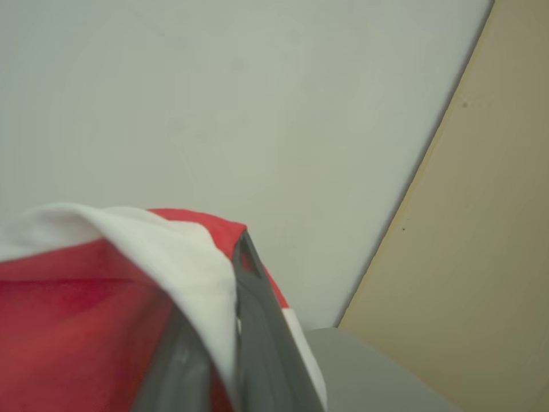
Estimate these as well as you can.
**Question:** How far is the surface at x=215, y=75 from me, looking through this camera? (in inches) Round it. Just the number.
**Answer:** 17

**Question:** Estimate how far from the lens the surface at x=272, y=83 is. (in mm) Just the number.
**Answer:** 507

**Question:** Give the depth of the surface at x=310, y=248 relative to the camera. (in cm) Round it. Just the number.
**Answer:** 72

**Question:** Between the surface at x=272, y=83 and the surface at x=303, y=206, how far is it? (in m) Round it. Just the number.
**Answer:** 0.28

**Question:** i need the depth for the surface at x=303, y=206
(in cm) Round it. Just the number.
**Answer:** 67

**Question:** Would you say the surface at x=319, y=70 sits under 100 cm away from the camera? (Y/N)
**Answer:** Y

